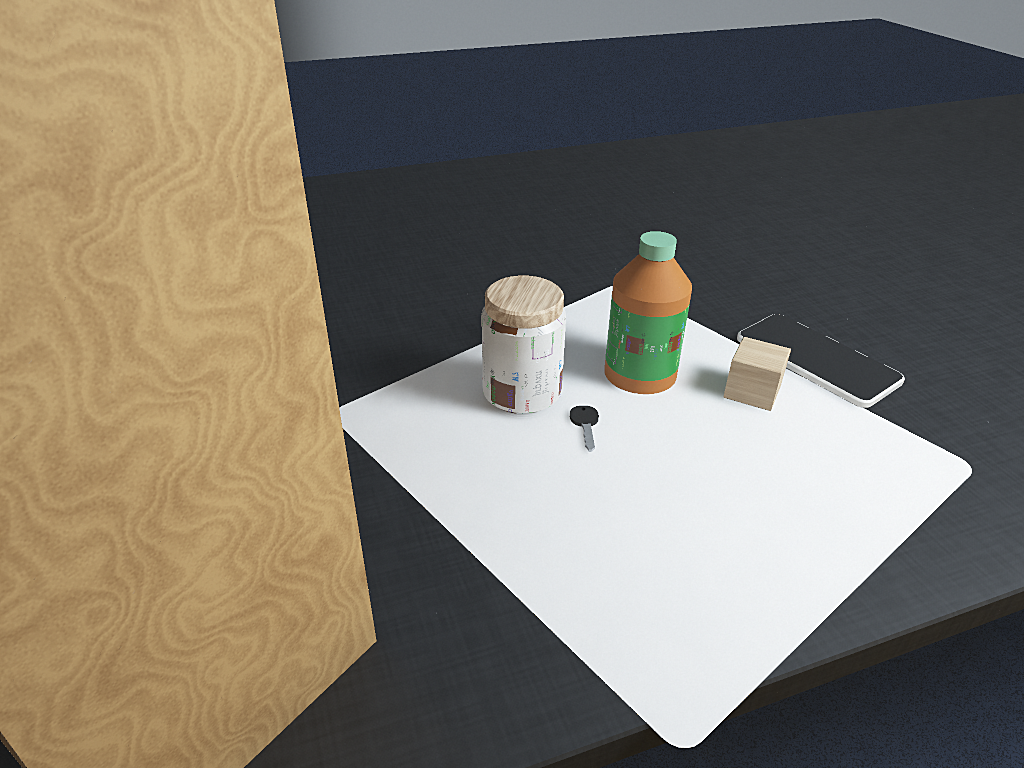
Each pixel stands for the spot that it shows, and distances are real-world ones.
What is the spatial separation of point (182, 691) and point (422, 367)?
1.332ft

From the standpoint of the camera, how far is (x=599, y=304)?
816 mm

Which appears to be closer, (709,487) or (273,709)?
(273,709)

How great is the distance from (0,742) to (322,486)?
0.808 feet

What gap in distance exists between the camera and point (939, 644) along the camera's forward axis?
51.60 inches

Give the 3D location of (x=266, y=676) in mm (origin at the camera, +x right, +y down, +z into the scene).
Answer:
(-129, 154, 398)

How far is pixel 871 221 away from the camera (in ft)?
3.273

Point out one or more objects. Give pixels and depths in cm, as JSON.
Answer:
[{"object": "key", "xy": [585, 421], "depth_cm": 64.9}, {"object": "jar", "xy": [523, 344], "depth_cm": 61.2}]

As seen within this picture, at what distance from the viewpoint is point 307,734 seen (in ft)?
1.401

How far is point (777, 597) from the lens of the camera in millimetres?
506

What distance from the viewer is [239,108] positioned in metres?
0.264

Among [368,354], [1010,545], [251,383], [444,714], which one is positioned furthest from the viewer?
[368,354]

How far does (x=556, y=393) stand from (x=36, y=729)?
0.449 meters

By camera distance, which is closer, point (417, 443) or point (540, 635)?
point (540, 635)

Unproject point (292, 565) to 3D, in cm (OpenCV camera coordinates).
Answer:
(-11.1, 9.2, 38.1)

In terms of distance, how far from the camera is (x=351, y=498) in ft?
1.313

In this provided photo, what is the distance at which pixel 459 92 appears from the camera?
13.151 ft

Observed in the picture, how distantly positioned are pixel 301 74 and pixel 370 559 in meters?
4.319
